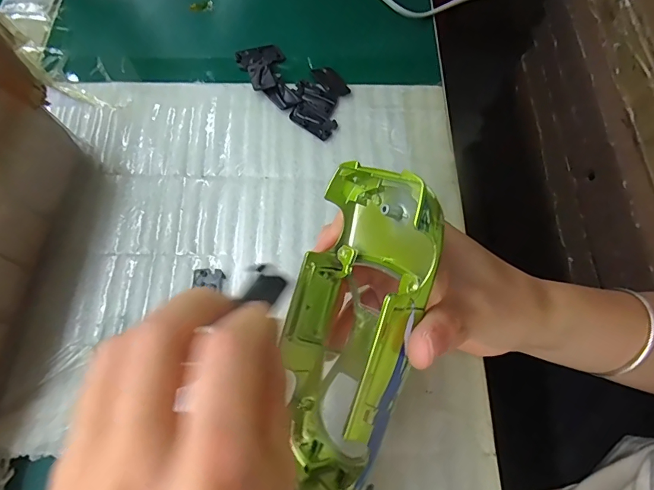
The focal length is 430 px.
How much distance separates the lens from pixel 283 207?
0.269 metres

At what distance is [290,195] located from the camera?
0.273m

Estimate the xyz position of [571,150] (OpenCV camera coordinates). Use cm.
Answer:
(37.8, -14.5, 65.8)

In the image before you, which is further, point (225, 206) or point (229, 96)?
point (229, 96)

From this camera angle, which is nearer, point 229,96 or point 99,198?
point 99,198

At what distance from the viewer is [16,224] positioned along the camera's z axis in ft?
0.739

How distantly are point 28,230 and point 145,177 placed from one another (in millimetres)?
71

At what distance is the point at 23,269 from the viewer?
0.762 ft

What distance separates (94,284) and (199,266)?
0.197 feet

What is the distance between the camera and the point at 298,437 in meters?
0.194

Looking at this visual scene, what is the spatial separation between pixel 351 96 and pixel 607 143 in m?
0.459

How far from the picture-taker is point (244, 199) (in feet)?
0.883

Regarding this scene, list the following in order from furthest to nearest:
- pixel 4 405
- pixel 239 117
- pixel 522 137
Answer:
pixel 522 137 → pixel 239 117 → pixel 4 405

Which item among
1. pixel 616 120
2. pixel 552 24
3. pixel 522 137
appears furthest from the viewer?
pixel 522 137

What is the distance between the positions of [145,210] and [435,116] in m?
0.205

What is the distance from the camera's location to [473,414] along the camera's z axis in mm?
222

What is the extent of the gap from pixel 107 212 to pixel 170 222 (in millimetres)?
40

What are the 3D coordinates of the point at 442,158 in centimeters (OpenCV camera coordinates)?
(7.8, -5.8, 28.6)

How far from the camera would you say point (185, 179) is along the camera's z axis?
274mm

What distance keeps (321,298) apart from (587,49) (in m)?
0.642

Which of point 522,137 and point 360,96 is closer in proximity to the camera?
point 360,96

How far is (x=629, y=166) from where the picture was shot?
0.524m

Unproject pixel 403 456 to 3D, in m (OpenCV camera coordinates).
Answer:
(0.038, 0.105, 0.212)
